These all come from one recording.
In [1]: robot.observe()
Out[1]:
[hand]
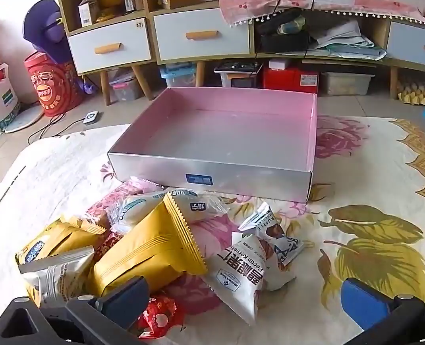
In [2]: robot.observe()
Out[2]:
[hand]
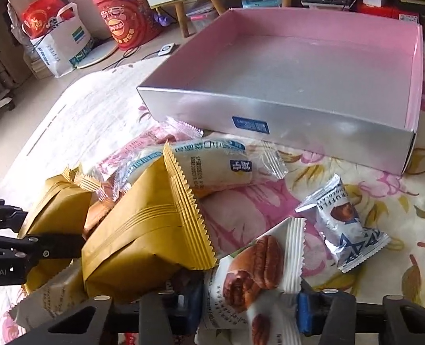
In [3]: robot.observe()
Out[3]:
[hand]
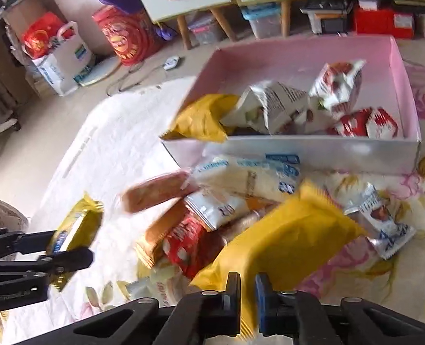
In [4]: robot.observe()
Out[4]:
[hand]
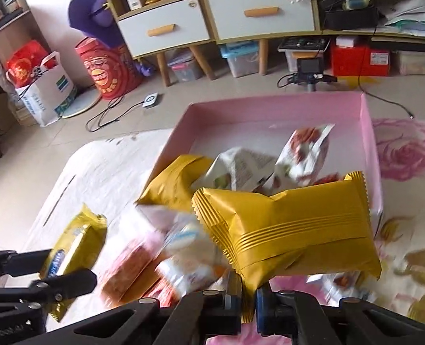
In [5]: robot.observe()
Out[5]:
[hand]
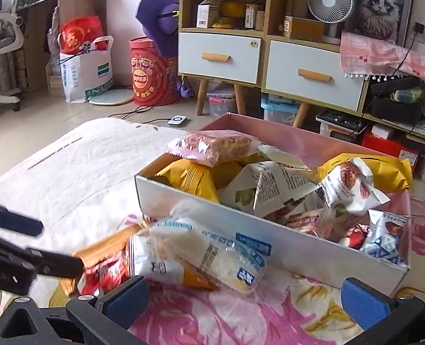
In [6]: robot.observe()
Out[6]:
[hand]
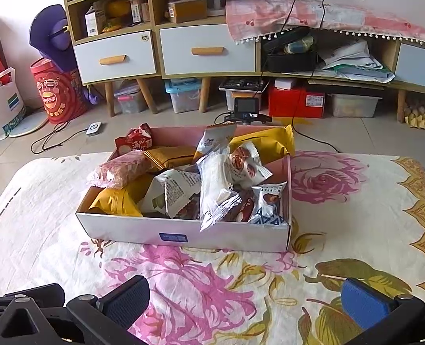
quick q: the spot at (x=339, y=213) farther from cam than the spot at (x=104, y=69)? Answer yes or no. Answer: no
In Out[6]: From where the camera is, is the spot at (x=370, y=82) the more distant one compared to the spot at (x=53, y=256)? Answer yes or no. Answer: yes
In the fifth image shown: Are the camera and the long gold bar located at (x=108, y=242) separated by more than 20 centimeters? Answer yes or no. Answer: yes
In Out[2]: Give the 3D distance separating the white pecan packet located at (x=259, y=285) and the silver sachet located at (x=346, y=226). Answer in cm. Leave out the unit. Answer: 8.6
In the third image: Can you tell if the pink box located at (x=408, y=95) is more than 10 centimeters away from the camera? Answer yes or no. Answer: yes
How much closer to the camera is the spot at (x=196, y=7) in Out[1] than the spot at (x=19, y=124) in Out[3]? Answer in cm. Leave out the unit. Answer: 71.2
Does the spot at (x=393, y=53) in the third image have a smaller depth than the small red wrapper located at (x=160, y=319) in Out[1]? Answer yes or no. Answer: no
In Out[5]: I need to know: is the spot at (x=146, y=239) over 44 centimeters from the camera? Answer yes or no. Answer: no
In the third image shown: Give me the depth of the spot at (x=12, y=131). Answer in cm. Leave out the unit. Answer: 175.2
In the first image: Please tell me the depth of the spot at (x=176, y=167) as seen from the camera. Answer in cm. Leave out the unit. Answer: 34.2
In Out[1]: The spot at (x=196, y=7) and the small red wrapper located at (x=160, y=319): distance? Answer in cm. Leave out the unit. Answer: 109.2
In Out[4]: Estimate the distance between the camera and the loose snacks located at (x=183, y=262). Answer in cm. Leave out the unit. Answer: 27.3
